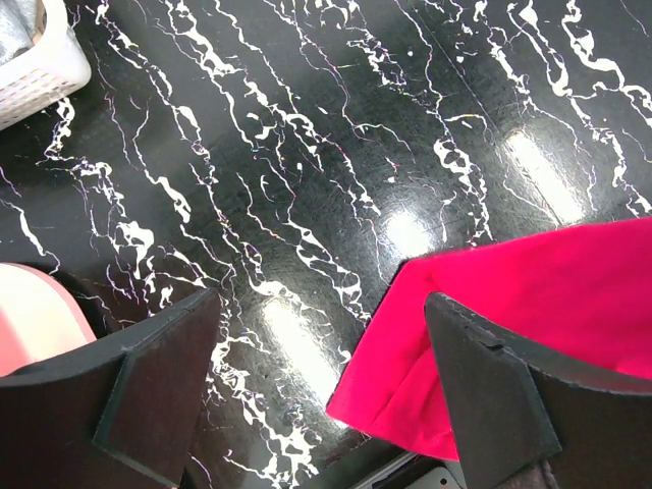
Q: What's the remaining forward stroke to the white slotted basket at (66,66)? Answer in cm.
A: 25.9 cm along the approach axis.
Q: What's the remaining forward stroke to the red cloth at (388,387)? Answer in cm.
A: 6.2 cm along the approach axis.
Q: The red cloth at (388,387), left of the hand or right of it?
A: Right, judging by the image.
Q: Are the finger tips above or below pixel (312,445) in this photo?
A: The finger tips appear above pixel (312,445) in the photo.
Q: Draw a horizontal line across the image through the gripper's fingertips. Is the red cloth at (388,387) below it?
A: Yep.
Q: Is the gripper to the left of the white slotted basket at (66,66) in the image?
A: Nope.
